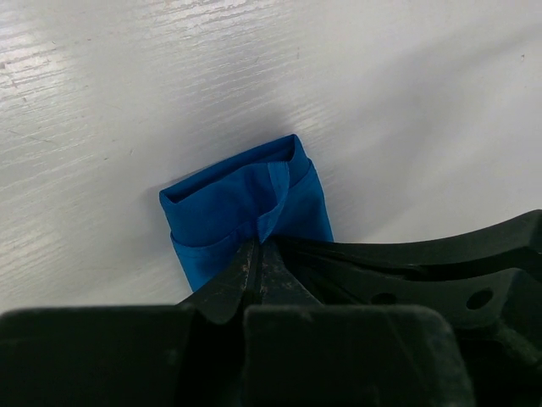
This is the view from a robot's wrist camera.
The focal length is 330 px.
The distance from the gripper fingertips to the blue napkin seen at [262, 192] is what? Tell me briefly.
About 0.024 metres from the blue napkin seen at [262, 192].
